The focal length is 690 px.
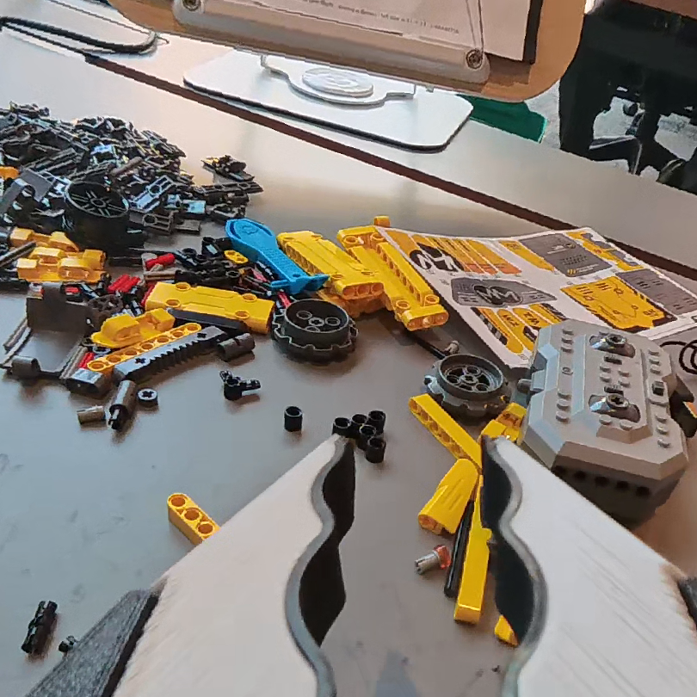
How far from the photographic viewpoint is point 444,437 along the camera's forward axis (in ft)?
0.96

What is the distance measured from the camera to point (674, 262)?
1.598 ft

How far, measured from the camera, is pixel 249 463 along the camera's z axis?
272mm

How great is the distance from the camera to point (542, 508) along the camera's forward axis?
10.6 cm

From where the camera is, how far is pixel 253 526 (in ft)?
0.35
